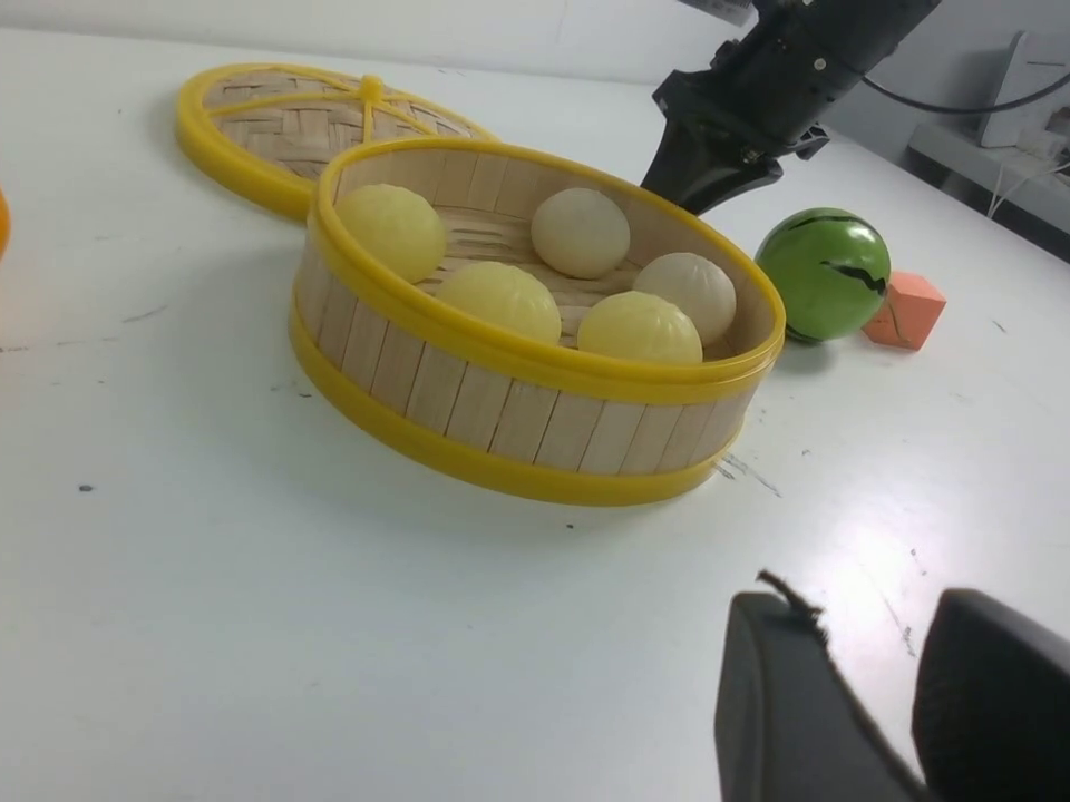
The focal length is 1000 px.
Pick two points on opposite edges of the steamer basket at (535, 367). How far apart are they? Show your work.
Actual size ≈ 20.1 cm
Edges: (303, 249), (752, 399)
Apparent size = √((752 - 303)² + (399 - 249)²) = 473 px
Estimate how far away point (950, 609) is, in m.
0.112
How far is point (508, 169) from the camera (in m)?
0.548
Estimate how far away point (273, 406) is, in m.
0.406
